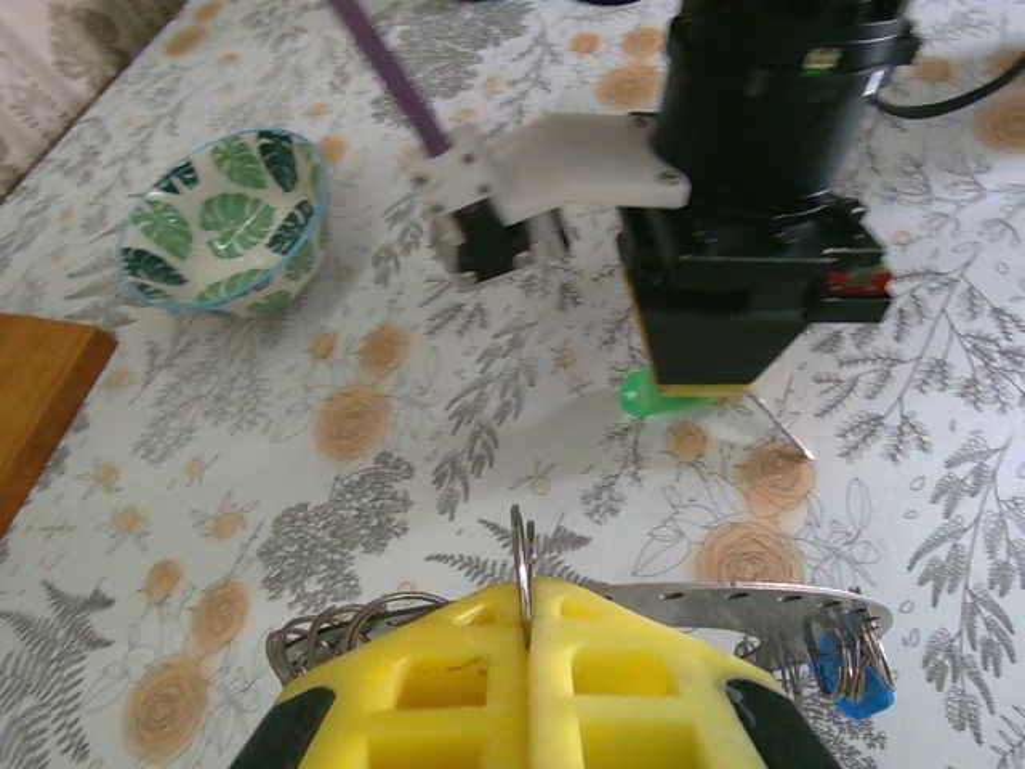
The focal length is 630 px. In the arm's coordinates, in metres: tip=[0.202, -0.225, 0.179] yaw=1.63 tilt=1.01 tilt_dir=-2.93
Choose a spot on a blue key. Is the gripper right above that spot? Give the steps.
Blue key: at (830, 670)
Going straight down, the gripper lands at: (634, 698)
Gap right in the image: about 0.056 m
Gap up in the image: about 0.000 m
Image right, in the arm's axes = (cos(yaw), sin(yaw)) = (cos(1.63), sin(1.63)) = (-0.059, 0.998)
Image up, in the arm's axes = (-sin(yaw), cos(yaw)) = (-0.998, -0.059)
Move = gap right * image right + gap up * image up = 0.056 * (-0.059, 0.998) + 0.000 * (-0.998, -0.059) = (-0.003, 0.056) m
Target = tip + move = (0.202, -0.225) + (-0.003, 0.056) = (0.199, -0.169) m
Distance to move = sqrt((-0.003)^2 + 0.056^2) = 0.056 m
Lined up (within 0.02 m)? 0.056 >= 0.02, so no
